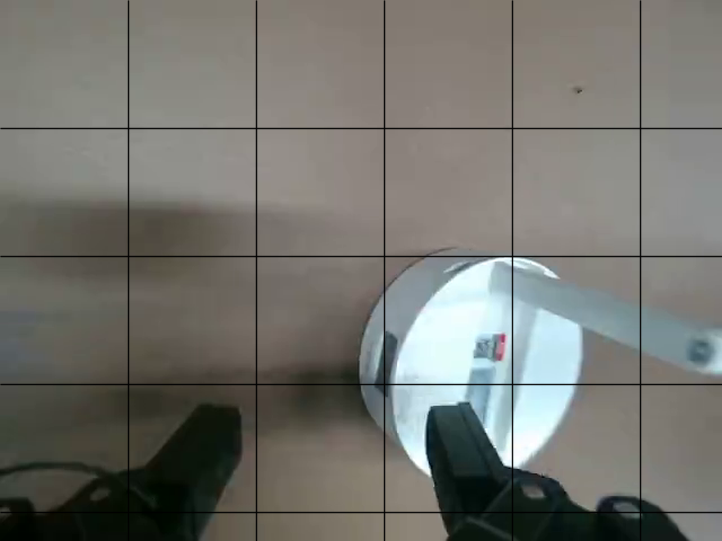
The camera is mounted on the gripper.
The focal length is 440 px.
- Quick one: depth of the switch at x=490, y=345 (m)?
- It's roughly 0.225 metres from the lens.
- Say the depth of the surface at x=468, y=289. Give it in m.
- It's roughly 0.200 metres from the lens.
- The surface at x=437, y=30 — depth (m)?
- Roughly 0.211 metres from the viewpoint.
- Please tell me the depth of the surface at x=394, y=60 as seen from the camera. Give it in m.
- It's 0.204 metres away.
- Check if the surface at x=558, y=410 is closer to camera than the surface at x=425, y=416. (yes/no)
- no
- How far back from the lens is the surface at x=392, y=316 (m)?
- It's 0.206 metres away.
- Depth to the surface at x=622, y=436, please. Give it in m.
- It's 0.329 metres away.
